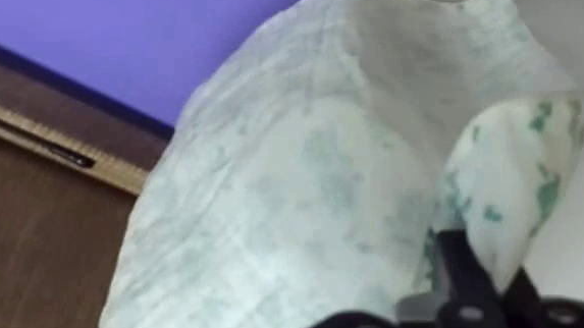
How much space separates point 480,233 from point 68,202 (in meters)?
0.247

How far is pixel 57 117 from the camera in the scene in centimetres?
36.6

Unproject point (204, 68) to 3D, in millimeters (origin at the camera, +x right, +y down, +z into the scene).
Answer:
(-46, -50, 402)

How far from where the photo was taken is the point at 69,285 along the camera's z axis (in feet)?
1.062

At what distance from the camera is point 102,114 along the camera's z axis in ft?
1.270

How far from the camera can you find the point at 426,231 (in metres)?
0.175

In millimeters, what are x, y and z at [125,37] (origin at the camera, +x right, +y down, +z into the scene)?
(-84, -64, 392)

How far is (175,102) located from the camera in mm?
406

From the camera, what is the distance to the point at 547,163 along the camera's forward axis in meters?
0.155

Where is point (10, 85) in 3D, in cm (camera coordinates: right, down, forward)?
(-13.3, -3.7, 36.8)

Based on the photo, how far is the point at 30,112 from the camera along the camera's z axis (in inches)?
14.13

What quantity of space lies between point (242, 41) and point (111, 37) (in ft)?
0.216

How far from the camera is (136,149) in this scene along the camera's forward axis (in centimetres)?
37.7

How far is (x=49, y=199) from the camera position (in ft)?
1.152
